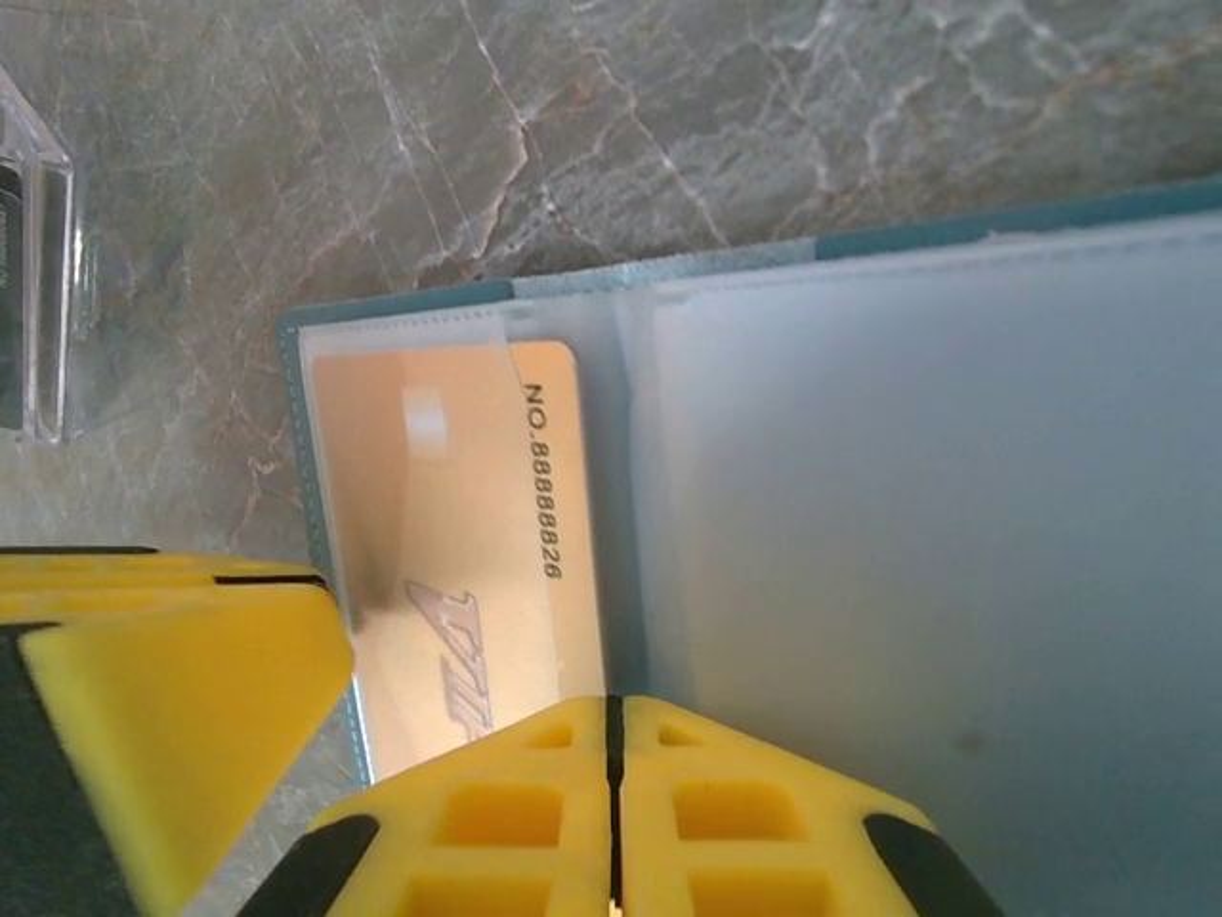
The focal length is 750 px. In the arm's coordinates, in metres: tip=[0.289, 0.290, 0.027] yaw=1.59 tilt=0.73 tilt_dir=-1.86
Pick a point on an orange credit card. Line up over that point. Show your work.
Orange credit card: pixel (451, 449)
Spot straight below the gripper: (664, 702)
Gap right in the image ≈ -0.033 m
Gap up in the image ≈ 0.031 m
Image right, in the arm's axes = (cos(yaw), sin(yaw)) = (cos(1.59), sin(1.59)) = (-0.019, 1.000)
Image up, in the arm's axes = (-sin(yaw), cos(yaw)) = (-1.000, -0.019)
Move = gap right × image right + gap up × image up = -0.033 × (-0.019, 1.000) + 0.031 × (-1.000, -0.019) = (-0.030, -0.034) m
Goal = tip + move = (0.289, 0.290) + (-0.030, -0.034) = (0.259, 0.256) m
Length of the move = √((-0.030)² + (-0.034)²) = 0.045 m
Lined up to begin with (within 0.02 m)? 0.045 ≥ 0.02, so no
